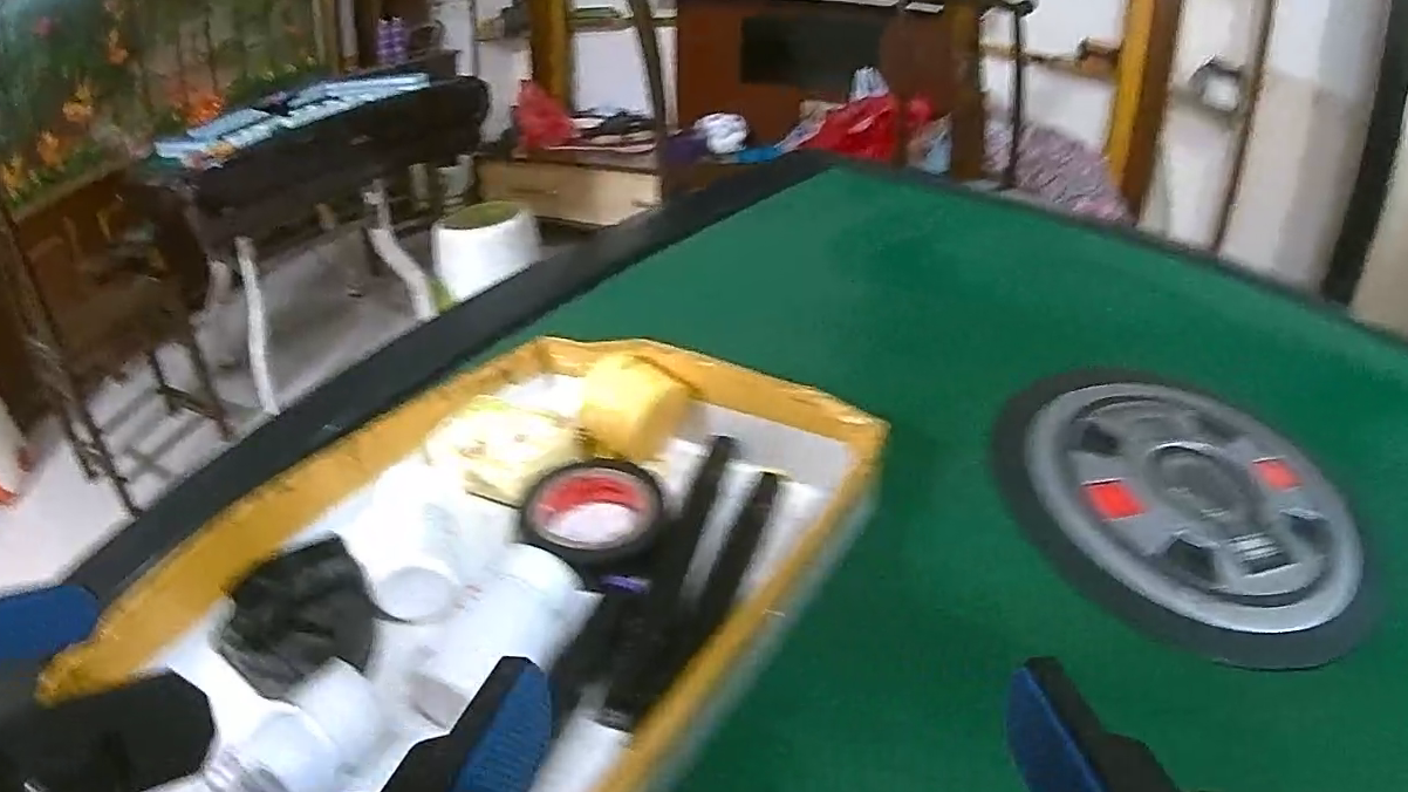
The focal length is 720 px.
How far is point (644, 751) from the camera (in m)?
0.157
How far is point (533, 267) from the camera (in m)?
0.499
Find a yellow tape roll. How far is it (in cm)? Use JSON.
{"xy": [630, 401], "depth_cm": 29.4}
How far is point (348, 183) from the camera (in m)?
1.399
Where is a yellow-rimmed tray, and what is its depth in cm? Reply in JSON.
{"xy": [188, 586], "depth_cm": 20.3}
